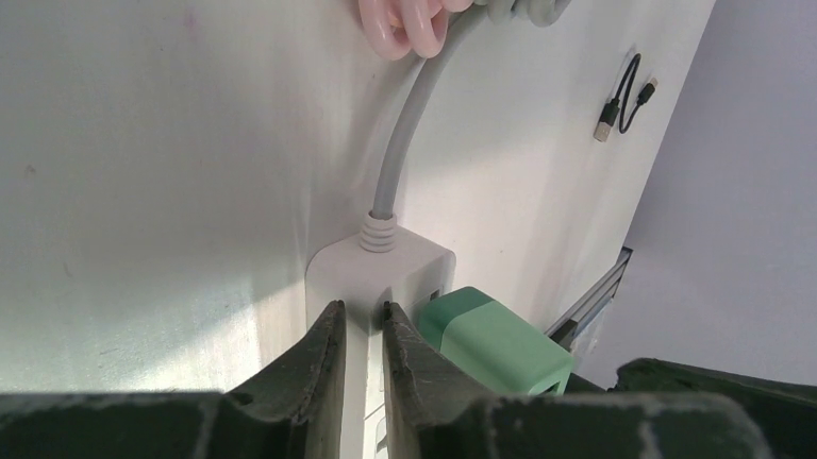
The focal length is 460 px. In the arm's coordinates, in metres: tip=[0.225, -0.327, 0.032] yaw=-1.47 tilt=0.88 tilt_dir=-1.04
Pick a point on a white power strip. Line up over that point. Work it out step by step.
White power strip: at (404, 275)
Spot straight below the gripper: (319, 285)
Offset right in the picture: about 0.013 m
Offset up in the picture: about 0.011 m
Picture right, in the arm's axes = (cos(yaw), sin(yaw)) = (cos(-1.47), sin(-1.47)) = (0.101, -0.995)
Picture up, in the arm's axes = (-sin(yaw), cos(yaw)) = (0.995, 0.101)
Move = offset right * picture right + offset up * picture up = 0.013 * (0.101, -0.995) + 0.011 * (0.995, 0.101) = (0.012, -0.012) m
New position = tip + move = (0.225, -0.327) + (0.012, -0.012) = (0.237, -0.339) m
Distance to move = sqrt(0.012^2 + (-0.012)^2) = 0.017 m
Already lined up (within 0.02 m)? 0.017 < 0.02, so yes
